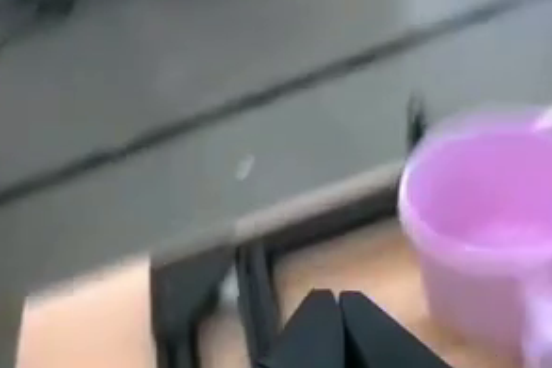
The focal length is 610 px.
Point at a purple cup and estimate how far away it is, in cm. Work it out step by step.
Position in the image: (503, 178)
Opposite edges: (478, 341), (513, 119)
Apparent span = √((513 − 478)² + (341 − 119)²) = 225 px
Real span ≈ 11.8 cm
Depth = focal length × real span ÷ apparent span = 610 × 11.8 ÷ 225 = 32.0 cm
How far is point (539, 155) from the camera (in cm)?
30.4
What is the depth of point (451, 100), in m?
1.700
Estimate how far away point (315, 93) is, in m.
1.898
